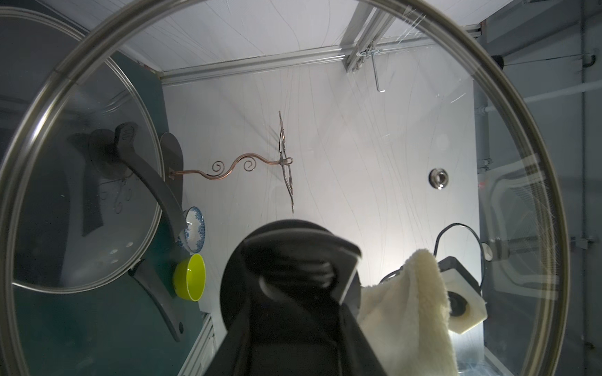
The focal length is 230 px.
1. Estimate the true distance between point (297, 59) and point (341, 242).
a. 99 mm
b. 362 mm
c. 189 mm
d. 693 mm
d.
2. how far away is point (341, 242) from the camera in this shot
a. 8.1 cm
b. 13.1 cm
a.
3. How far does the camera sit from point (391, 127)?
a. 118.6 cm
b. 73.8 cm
b.
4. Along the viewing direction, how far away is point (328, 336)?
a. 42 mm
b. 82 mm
b.
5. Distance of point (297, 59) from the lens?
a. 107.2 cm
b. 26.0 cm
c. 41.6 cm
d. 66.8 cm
d.
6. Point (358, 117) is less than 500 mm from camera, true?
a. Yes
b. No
b.
